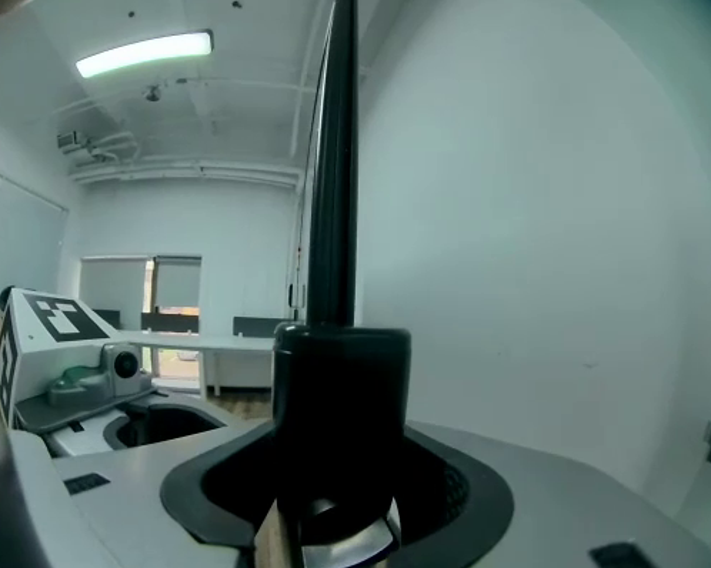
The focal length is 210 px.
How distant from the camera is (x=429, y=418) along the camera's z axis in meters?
0.656

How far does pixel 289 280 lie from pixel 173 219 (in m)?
1.716

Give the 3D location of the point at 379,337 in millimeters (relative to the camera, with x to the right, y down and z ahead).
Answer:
(8, 17, 68)

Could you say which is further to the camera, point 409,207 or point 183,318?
point 183,318

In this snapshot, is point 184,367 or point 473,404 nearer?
point 473,404

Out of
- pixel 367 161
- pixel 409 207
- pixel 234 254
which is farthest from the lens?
pixel 234 254

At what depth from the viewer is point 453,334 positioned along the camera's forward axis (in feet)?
2.096

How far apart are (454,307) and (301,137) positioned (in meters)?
2.753

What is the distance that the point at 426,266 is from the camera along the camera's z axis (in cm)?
81.5

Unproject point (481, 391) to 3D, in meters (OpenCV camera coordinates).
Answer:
(0.348, 0.283, 0.498)

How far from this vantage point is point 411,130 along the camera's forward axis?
98.1cm

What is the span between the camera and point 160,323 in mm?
1993

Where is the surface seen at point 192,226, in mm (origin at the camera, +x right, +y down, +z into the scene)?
(-2011, -774, 2271)

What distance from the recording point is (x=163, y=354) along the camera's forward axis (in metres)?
1.959

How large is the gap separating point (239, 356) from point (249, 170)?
2.252 meters

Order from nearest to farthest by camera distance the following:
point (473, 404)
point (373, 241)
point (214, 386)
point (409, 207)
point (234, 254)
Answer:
point (473, 404), point (409, 207), point (373, 241), point (214, 386), point (234, 254)

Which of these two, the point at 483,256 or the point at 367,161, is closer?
the point at 483,256

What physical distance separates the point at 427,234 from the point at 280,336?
0.841 m

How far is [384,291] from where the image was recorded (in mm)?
1093

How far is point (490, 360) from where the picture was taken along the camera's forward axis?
1.629ft

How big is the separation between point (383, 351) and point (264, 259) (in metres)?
2.763

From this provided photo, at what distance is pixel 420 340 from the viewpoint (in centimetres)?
78.4

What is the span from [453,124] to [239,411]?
2583mm
